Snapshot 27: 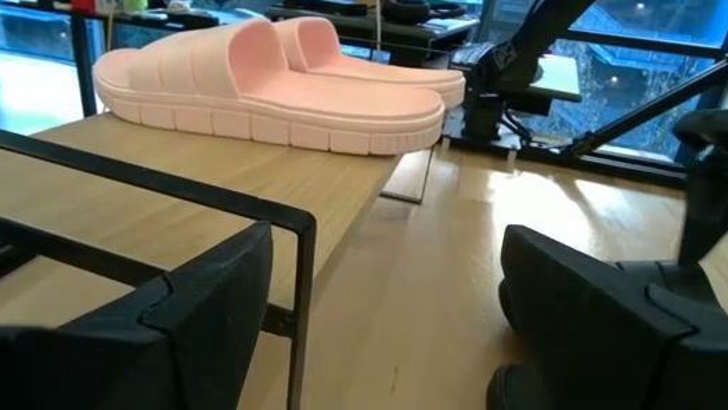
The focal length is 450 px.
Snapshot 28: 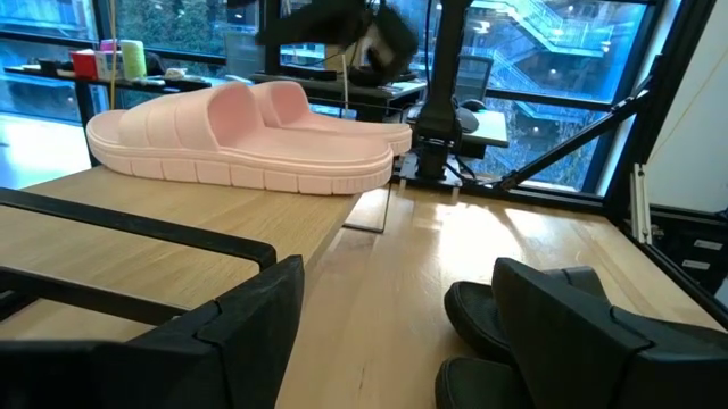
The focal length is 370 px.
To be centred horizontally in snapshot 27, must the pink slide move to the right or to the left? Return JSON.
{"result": "right"}
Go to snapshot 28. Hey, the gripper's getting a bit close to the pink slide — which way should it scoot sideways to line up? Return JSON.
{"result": "left"}
